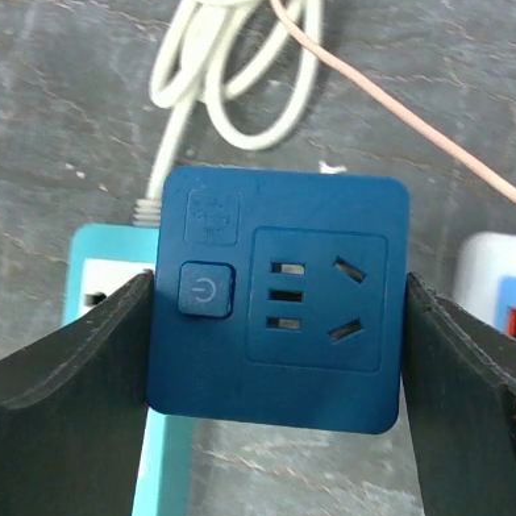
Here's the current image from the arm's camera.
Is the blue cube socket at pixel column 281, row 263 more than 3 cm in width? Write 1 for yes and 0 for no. 1
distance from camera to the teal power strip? 23 cm.
